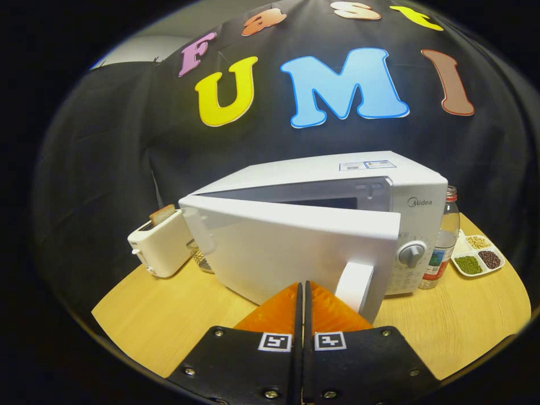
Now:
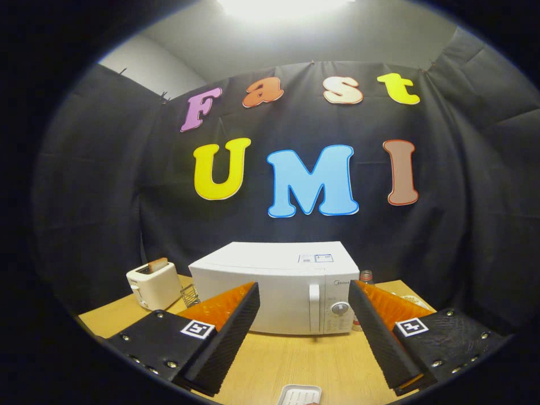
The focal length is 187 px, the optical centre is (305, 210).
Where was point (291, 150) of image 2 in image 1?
[309, 56]
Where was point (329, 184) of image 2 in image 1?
[365, 83]
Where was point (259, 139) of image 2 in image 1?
[267, 56]
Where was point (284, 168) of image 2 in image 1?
[304, 73]
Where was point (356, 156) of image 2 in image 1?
[393, 58]
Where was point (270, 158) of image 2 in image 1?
[284, 67]
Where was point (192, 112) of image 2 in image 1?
[188, 58]
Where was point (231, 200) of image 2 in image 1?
[243, 120]
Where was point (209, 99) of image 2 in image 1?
[204, 42]
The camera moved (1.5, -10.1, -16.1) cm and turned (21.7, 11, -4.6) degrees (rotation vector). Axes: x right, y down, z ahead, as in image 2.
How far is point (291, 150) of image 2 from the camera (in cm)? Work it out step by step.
Match in image 1: (309, 56)
Lens distortion: too large to triangulate
Depth by eye: about 73.9 cm
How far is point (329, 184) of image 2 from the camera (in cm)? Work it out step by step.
Match in image 1: (365, 83)
Lens distortion: too large to triangulate
Depth by eye: about 70.4 cm
